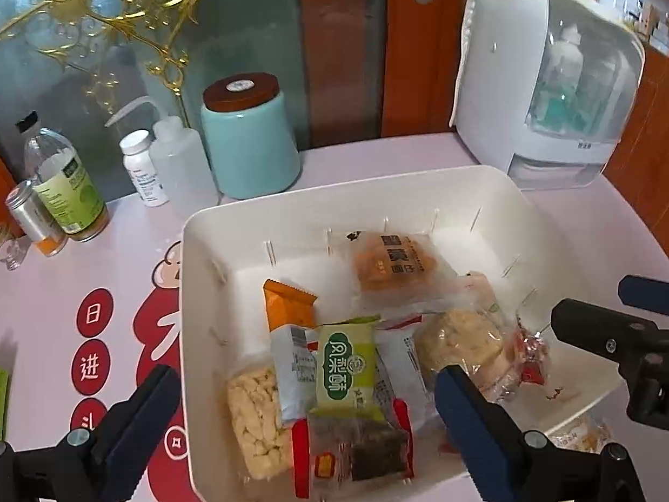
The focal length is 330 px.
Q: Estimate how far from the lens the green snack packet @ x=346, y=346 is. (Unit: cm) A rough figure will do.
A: 22 centimeters or so.
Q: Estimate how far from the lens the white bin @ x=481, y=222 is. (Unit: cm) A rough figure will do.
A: 33 centimeters or so.
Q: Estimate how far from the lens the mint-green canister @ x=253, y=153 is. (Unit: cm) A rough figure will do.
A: 35 centimeters or so.
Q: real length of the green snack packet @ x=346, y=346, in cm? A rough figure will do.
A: 6 centimeters, roughly.
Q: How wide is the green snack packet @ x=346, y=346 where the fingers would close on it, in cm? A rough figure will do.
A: Approximately 4 centimeters.
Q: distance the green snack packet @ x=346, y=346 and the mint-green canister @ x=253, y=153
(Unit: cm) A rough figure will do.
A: Somewhere around 24 centimeters.
